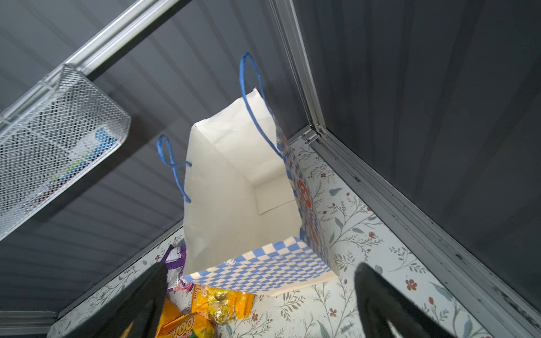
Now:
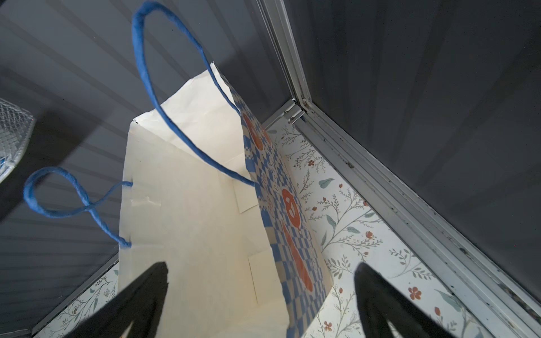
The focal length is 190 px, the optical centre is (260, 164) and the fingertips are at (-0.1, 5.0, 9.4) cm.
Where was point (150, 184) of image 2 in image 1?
[201, 169]
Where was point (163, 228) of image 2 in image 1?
[208, 199]
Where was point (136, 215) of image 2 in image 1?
[193, 185]
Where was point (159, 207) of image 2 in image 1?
[206, 186]
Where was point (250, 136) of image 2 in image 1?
[283, 143]
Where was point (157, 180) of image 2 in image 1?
[205, 168]
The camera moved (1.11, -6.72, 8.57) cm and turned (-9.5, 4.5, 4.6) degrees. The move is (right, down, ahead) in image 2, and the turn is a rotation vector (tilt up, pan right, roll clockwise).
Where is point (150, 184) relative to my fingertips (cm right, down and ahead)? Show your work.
Match in image 1: (201, 169)
Lens distortion: small
Without the rotation = (201, 169) rotated by (9.5, -4.5, -4.6) degrees = (183, 143)
Disparity in y = 143 − 184 = -41 px
Pixels from centre = 143 − 164 = -21 px
Depth = (focal length × move down − pixels from centre × move ahead) ÷ disparity = (190 × (-6.72) − (-21) × 8.57) ÷ (-41) = (-1276.8 − (-179.97)) ÷ (-41) = -1096.83 ÷ (-41) = 26.8 cm
Right of the camera ≈ -15.6 cm
Down from the camera ≈ 2.6 cm
Offset = (right, down, depth) − fingertips = (-15.6, 2.6, 26.8) − (-0.1, 5.0, 9.4) = (-15.5, -2.4, 17.4) cm
Between the fingers? no
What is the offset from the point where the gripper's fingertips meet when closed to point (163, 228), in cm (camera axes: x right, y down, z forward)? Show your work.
Match in image 1: (208, 199)
Lens distortion: small
Without the rotation = (208, 199) rotated by (9.5, -4.5, -4.6) degrees = (194, 172)
Disparity in y = 172 − 228 = -56 px
Pixels from centre = 172 − 164 = 8 px
Depth = (focal length × move down − pixels from centre × move ahead) ÷ disparity = (190 × (-6.72) − 8 × 8.57) ÷ (-56) = (-1276.8 − 68.56) ÷ (-56) = -1345.36 ÷ (-56) = 24.0 cm
Right of the camera ≈ -12.3 cm
Down from the camera ≈ 7.6 cm
Offset = (right, down, depth) − fingertips = (-12.3, 7.6, 24.0) − (-0.1, 5.0, 9.4) = (-12.2, 2.6, 14.6) cm
Between the fingers? no
